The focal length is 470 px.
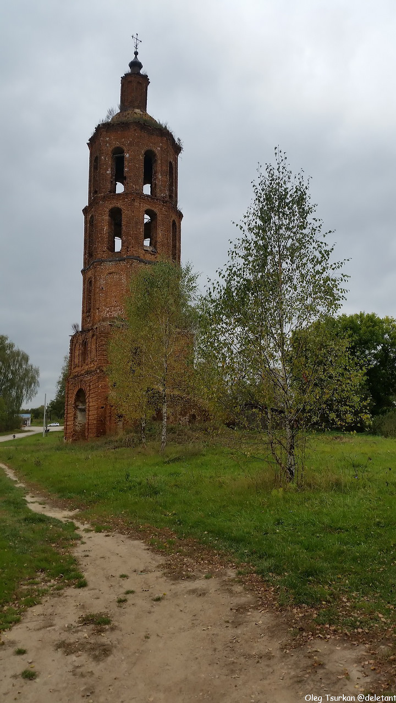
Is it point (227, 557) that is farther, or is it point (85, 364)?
point (85, 364)

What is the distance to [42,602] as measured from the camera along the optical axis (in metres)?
6.46

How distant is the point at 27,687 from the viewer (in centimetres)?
452

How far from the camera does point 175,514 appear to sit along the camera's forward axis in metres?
10.6

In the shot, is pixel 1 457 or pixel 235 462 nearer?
pixel 235 462

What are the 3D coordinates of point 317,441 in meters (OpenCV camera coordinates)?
(5.35, 4.07, 20.92)

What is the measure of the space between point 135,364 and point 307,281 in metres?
12.9

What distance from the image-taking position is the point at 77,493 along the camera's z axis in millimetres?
14086

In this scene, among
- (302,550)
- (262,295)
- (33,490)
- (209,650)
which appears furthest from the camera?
(33,490)

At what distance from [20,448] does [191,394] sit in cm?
2015

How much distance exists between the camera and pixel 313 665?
459cm

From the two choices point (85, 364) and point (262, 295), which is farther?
point (85, 364)

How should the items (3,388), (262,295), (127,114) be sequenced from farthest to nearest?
1. (3,388)
2. (127,114)
3. (262,295)

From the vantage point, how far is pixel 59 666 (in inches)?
192

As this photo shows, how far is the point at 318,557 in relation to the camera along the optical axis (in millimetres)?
7086

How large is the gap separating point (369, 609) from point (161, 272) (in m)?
19.7

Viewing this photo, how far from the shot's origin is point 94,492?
44.5 ft

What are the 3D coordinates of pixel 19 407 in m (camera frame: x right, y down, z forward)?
(-22.66, 7.16, 59.09)

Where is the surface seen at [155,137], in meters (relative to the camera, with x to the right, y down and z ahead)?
(-2.90, -14.63, 31.70)

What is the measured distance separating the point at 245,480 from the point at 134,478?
13.3ft

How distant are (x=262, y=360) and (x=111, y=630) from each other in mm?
7180

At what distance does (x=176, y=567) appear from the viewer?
778 cm

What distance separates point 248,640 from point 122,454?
51.5ft
